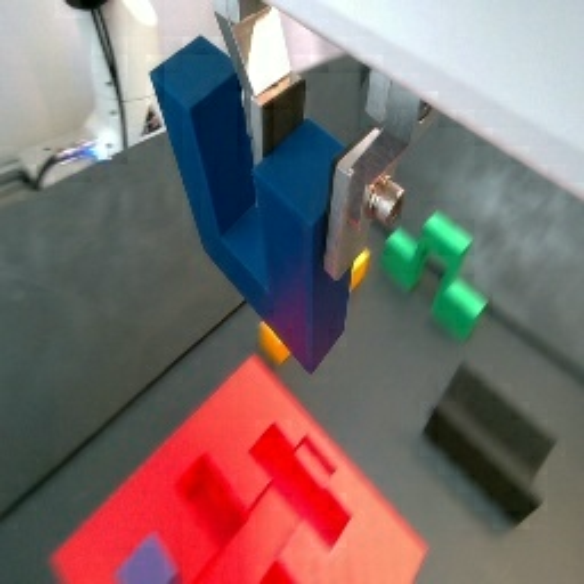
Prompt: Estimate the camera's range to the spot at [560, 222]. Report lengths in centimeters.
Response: From the viewpoint of this photo, the spot at [560, 222] is 53.8 centimeters away.

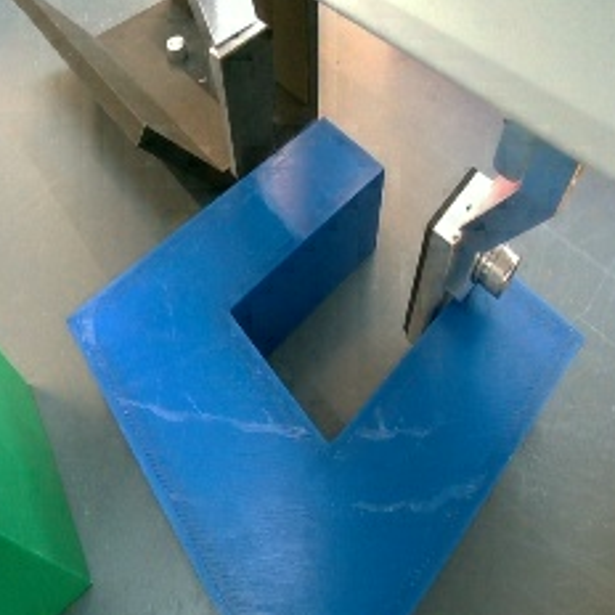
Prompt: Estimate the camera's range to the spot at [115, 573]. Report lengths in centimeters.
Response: From the viewpoint of this photo, the spot at [115, 573] is 11.3 centimeters away.

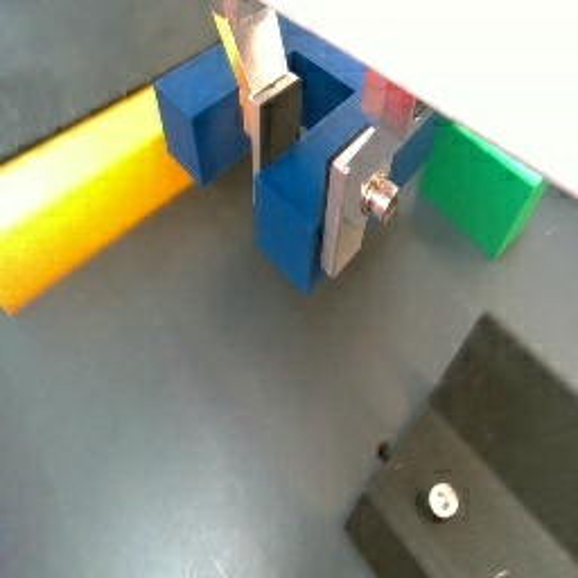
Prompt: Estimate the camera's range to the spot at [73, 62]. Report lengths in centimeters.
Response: From the viewpoint of this photo, the spot at [73, 62] is 25.6 centimeters away.

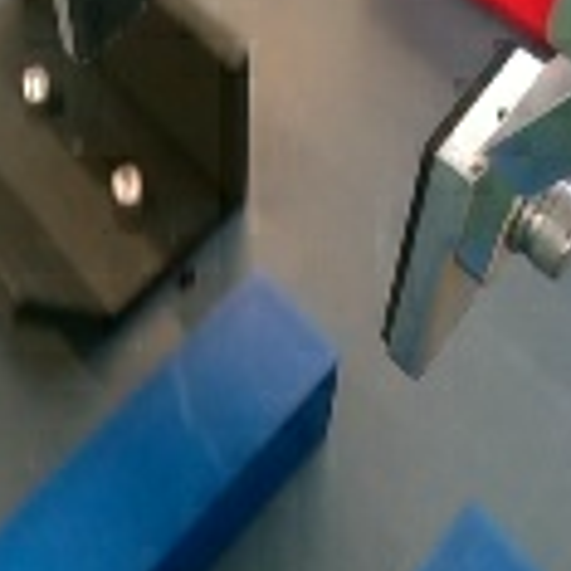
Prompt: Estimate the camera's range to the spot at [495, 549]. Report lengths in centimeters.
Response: From the viewpoint of this photo, the spot at [495, 549] is 17.4 centimeters away.

